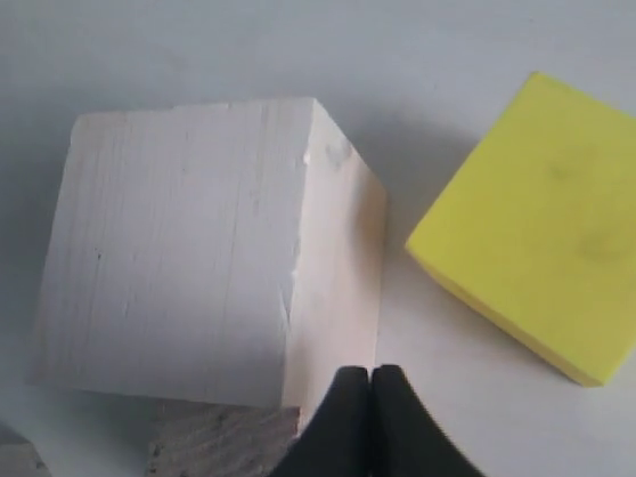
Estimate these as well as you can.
> Grasp planning: width of the large pale wooden cube at (211, 276)?
about 10.7 cm
> Next, the distance between the large pale wooden cube at (211, 276) and the yellow cube at (573, 219).
about 9.3 cm
